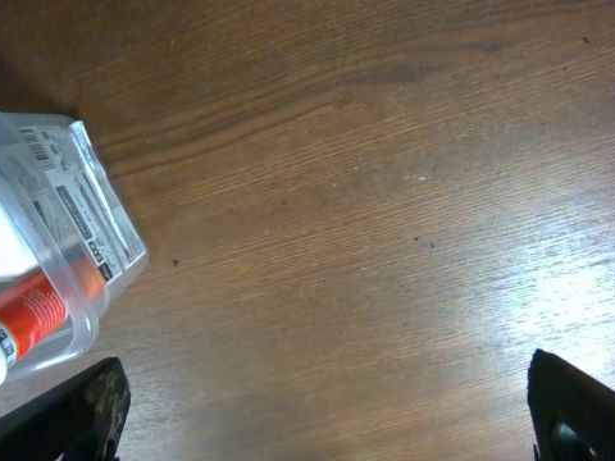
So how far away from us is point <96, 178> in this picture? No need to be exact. 10 inches, roughly.
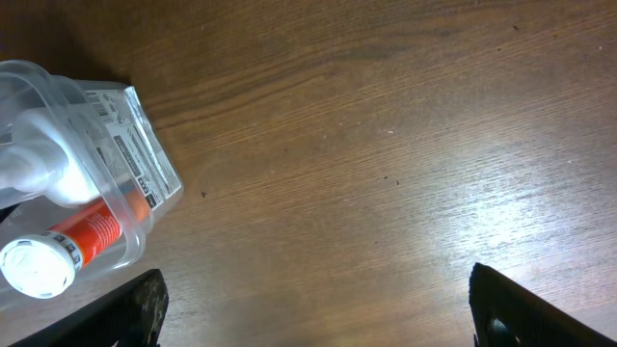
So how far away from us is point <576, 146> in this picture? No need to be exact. 10 inches, roughly.
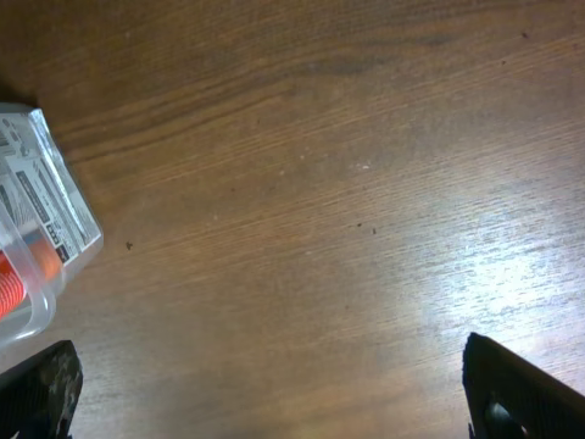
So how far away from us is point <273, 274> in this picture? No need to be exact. 11 inches, roughly.
